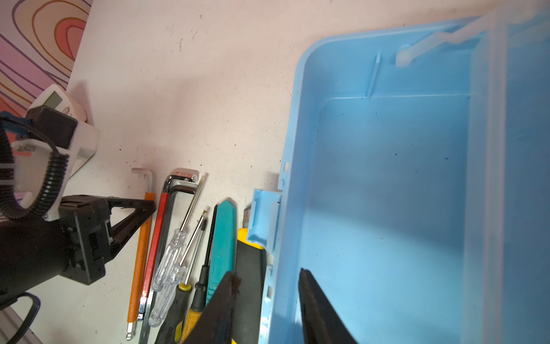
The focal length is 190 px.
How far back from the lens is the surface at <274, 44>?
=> 243 mm
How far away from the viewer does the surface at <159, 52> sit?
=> 323 mm
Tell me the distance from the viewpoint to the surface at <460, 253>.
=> 149 mm
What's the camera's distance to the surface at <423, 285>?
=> 154 mm
